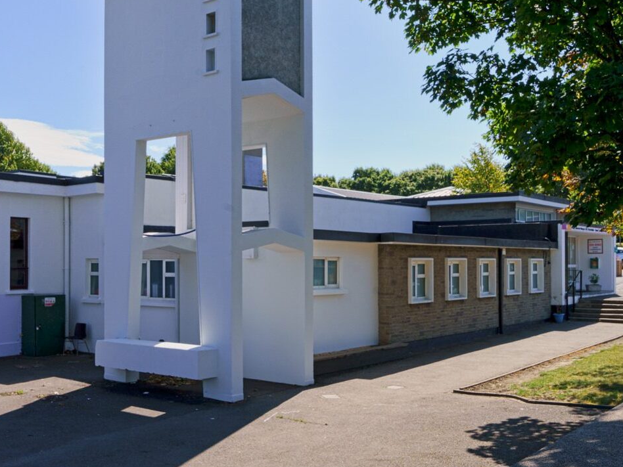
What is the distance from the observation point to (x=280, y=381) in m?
15.1

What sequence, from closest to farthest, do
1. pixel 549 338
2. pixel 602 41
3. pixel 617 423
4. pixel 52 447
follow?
pixel 617 423 → pixel 52 447 → pixel 602 41 → pixel 549 338

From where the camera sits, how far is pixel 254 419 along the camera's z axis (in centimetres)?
1167

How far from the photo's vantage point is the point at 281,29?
47.2 feet

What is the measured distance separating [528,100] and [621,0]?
2.32 metres

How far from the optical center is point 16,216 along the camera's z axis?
61.4 ft

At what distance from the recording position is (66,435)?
1059 cm

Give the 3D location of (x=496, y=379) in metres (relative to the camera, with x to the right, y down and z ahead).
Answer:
(3.68, 2.91, 15.26)

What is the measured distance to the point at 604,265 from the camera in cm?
3641

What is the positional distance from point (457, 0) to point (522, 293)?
14815 millimetres

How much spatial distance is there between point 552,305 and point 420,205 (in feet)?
23.5

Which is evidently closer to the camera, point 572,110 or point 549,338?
point 572,110

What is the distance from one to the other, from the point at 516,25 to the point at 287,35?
4251mm

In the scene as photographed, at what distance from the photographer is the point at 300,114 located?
14801 mm

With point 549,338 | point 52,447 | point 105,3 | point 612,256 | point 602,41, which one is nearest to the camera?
point 52,447

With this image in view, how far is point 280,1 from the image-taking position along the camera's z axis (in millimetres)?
14343

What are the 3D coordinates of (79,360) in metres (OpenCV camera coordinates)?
(-5.52, 3.03, 17.61)

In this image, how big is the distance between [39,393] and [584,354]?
13.2 meters

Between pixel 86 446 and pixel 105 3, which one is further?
pixel 105 3

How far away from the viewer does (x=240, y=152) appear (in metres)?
13.2

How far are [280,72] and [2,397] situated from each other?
7.84 meters

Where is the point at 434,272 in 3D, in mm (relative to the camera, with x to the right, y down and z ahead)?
(3388, 1090, 21081)
